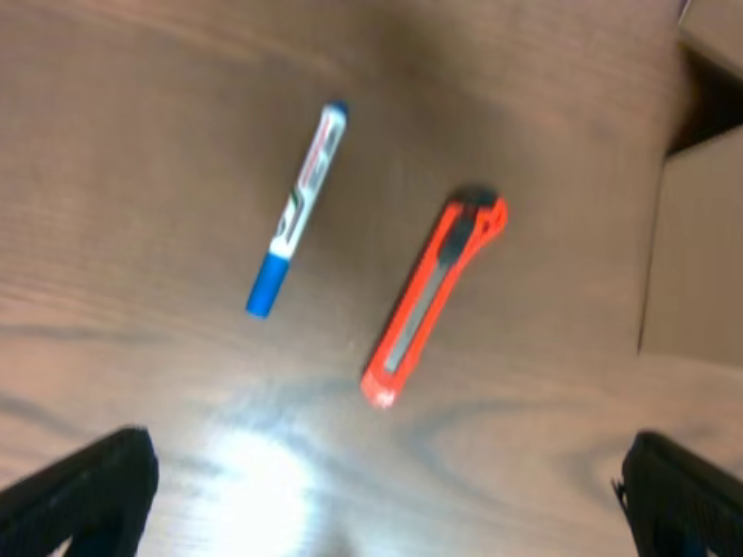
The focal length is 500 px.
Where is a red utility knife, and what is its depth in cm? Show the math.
Pixel: (471, 223)
Opposite edges: (363, 392), (490, 191)
Span in pixels = sqrt((490 - 363)**2 + (392 - 191)**2) = 238 px
Real span ~ 15.2 cm
Distance from the camera = focal length * real span / span in pixels = 500 * 15.2 / 238 = 31.9 cm
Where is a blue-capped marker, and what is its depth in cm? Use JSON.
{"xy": [304, 195], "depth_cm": 30.2}
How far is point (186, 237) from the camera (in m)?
0.31
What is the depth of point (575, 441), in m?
0.33
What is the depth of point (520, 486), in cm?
32.2
